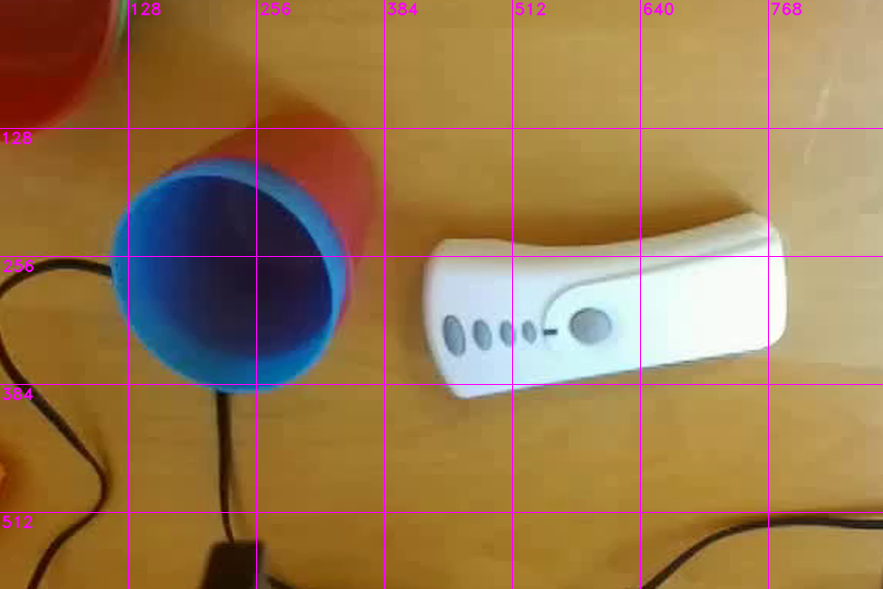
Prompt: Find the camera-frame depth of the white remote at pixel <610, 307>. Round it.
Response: 0.41 m.

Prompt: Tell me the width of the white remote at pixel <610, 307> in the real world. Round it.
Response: 0.05 m.

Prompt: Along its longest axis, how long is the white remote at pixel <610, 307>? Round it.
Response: 0.13 m.

